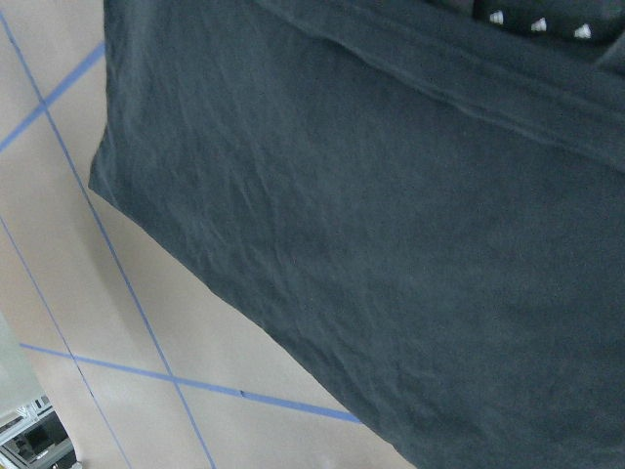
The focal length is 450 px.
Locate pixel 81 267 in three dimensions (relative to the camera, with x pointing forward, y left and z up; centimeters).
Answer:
(68.9, 35.4, -5.2)

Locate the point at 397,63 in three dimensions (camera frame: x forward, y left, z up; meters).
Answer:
(0.256, -0.048, 0.096)

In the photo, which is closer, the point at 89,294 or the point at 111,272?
the point at 111,272

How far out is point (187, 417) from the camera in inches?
26.17

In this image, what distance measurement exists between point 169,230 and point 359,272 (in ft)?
0.792

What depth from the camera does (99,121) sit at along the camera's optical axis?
0.492 meters

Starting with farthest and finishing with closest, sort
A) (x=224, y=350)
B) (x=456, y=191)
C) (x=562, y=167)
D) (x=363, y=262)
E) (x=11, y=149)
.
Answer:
(x=11, y=149) → (x=224, y=350) → (x=363, y=262) → (x=456, y=191) → (x=562, y=167)

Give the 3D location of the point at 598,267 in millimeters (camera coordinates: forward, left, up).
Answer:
(233, -147, -18)

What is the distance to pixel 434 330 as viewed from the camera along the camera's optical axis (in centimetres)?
31.5

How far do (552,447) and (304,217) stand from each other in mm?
231

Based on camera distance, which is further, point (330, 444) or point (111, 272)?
point (111, 272)

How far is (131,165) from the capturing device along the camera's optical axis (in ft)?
1.569

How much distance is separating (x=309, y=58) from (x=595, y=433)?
0.292m

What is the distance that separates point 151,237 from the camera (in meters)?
0.521

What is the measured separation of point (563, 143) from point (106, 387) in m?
0.875

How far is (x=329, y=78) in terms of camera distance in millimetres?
288

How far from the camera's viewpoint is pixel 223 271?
45.1 cm

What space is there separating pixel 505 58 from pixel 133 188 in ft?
1.310

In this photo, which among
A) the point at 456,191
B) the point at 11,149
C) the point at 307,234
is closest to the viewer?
the point at 456,191

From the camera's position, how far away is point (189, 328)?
1.809ft

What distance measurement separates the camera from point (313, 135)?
31.4 centimetres

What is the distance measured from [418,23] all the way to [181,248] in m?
0.339

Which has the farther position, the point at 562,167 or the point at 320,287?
the point at 320,287
